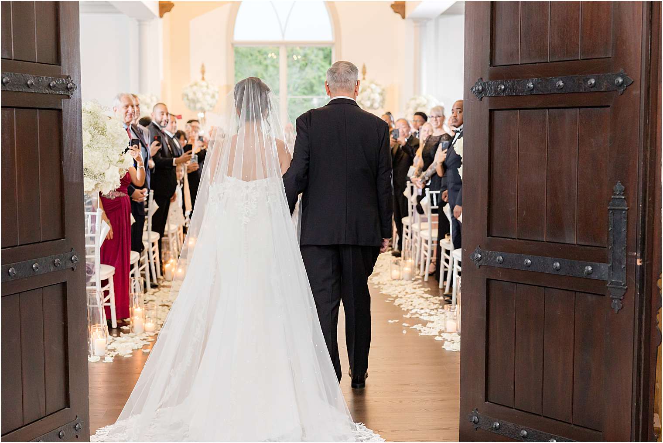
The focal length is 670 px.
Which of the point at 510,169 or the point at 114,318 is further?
the point at 114,318

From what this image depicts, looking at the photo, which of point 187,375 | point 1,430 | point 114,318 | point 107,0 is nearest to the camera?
point 1,430

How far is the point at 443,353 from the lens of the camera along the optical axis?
4.83 metres

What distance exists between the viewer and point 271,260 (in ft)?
11.7

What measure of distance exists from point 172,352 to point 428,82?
10.9 metres

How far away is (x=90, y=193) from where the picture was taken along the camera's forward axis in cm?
468

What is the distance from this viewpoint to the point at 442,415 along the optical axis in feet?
12.1

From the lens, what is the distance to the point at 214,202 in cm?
368

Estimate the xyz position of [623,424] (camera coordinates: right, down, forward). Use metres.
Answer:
(1.18, 0.82, 2.72)

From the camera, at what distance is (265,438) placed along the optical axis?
3.20m

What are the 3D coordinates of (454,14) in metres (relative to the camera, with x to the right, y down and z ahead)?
(2.40, -4.03, 13.12)

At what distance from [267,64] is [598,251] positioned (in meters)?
13.2

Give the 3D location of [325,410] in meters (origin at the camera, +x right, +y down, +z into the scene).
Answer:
(-0.03, 0.94, 3.35)

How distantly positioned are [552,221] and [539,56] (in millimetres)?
703

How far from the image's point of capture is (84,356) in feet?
10.1

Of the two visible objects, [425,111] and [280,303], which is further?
[425,111]

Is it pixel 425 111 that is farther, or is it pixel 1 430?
pixel 425 111

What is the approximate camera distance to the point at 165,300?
6.44 m

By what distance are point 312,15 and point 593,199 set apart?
516 inches

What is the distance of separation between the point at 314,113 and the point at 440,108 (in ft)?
12.6

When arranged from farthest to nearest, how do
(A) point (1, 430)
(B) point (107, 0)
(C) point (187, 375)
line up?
(B) point (107, 0) → (C) point (187, 375) → (A) point (1, 430)

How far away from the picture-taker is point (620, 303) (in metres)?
2.70

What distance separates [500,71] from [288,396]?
6.00ft
